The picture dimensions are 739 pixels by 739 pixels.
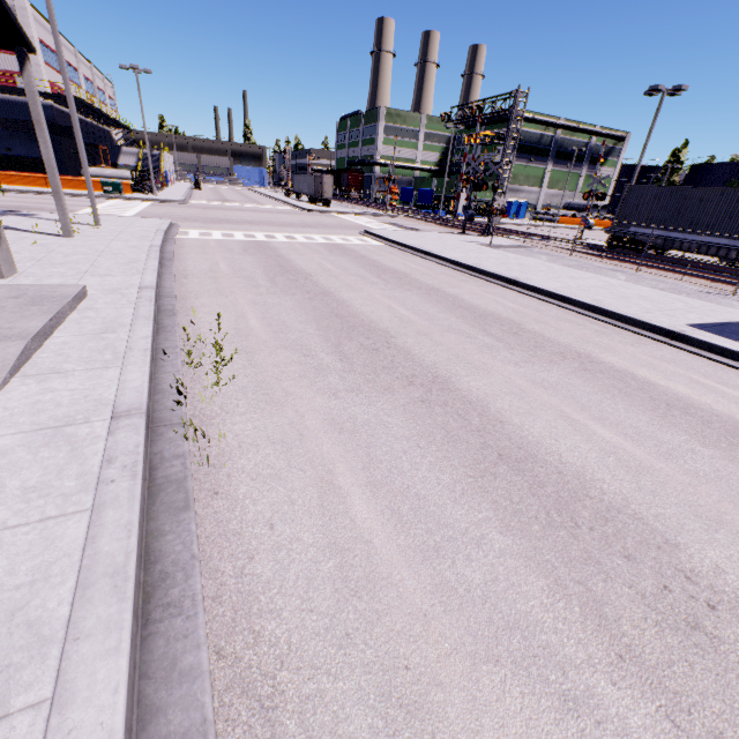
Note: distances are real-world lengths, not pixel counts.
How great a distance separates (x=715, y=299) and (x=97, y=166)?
61.8 meters

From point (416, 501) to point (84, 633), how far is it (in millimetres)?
2675

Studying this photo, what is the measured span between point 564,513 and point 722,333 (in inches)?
364

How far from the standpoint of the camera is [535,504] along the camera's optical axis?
3.86 metres

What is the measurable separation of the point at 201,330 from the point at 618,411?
7.49 m

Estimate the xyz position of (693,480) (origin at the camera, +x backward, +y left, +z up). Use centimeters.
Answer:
(-442, -388, -133)

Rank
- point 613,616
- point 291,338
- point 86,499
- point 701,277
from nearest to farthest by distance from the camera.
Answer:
point 613,616 → point 86,499 → point 291,338 → point 701,277

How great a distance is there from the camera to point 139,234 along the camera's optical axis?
49.2 ft

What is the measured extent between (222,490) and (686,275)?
22284mm

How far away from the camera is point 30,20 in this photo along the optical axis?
1319 inches

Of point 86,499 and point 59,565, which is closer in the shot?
point 59,565

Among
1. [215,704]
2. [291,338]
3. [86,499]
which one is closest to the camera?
[215,704]

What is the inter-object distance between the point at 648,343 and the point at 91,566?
432 inches

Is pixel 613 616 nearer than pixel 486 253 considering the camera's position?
Yes

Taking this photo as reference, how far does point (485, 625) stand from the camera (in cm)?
272

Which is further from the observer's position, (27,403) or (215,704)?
(27,403)

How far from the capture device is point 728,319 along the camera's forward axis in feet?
35.3

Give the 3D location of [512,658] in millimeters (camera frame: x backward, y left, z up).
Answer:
(-2537, -979, -1986)

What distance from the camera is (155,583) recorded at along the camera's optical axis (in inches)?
107

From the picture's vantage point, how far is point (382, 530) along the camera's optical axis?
3396 millimetres

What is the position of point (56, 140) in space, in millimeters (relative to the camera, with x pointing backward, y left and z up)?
(-37500, 31816, 23262)

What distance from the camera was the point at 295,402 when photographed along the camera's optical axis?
17.1 feet

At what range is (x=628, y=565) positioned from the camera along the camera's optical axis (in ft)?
10.8
